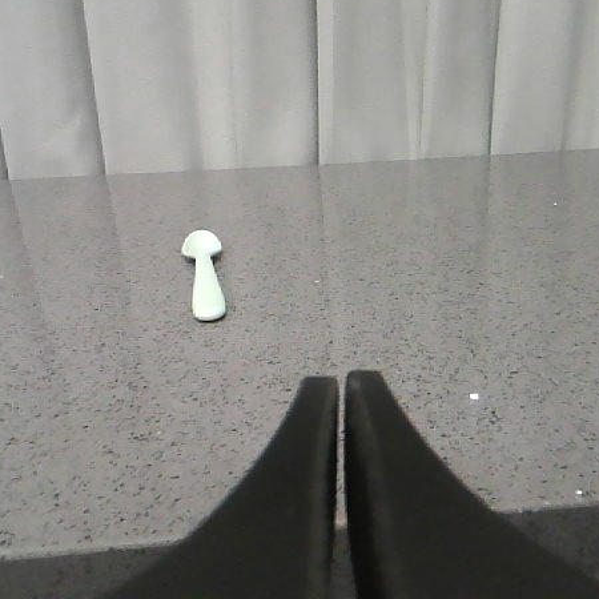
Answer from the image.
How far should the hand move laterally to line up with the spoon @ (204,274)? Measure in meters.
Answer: 0.093m to the left
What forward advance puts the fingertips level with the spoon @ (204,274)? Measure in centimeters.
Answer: 34.7cm
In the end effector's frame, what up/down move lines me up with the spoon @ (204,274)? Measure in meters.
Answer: 0.124m down
